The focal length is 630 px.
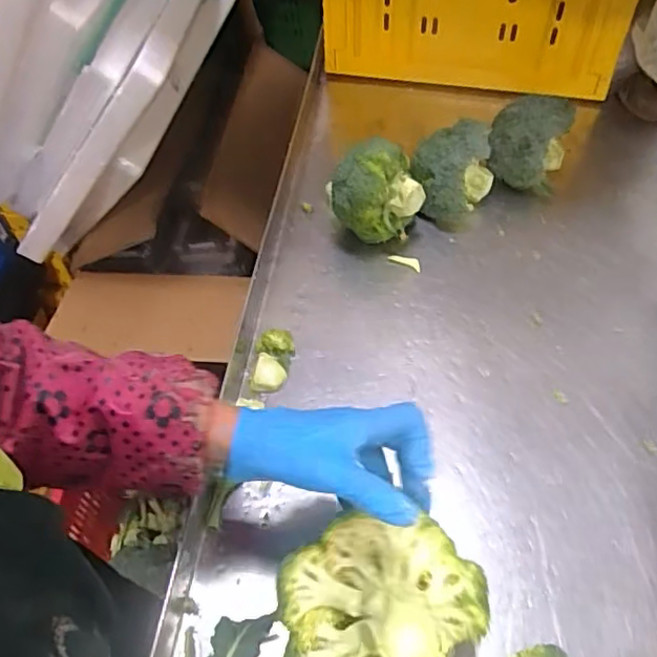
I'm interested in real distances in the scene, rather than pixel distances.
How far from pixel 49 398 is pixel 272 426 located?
14.4 cm

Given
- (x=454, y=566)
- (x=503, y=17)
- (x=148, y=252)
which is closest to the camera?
(x=454, y=566)

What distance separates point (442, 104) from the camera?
2.900 feet

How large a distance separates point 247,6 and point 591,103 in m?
0.66

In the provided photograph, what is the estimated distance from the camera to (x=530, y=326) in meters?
0.64

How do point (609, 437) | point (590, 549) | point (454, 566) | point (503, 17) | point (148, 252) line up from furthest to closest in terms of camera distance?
1. point (148, 252)
2. point (503, 17)
3. point (609, 437)
4. point (590, 549)
5. point (454, 566)

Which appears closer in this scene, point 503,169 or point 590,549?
point 590,549

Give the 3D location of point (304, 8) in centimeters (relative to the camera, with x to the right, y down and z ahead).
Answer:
(-4.7, -63.4, 124.9)

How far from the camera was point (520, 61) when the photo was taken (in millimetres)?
843

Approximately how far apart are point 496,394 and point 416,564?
0.676 ft

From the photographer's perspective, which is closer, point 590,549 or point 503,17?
point 590,549

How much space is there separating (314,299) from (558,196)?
0.34 metres

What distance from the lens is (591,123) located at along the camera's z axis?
0.85 metres

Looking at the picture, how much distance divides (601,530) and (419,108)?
616 millimetres

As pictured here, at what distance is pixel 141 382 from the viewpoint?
417 mm

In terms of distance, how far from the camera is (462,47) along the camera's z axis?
2.804ft

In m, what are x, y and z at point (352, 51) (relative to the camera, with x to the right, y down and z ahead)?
(0.033, -0.390, 0.888)

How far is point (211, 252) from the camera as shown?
3.341 ft

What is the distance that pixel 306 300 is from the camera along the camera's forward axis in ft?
2.20

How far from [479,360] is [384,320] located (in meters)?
0.10

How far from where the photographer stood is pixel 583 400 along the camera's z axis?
58.5 cm

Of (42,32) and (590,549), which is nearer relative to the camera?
(590,549)

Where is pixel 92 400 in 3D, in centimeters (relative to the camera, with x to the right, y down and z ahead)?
(-15.0, 4.6, 40.2)
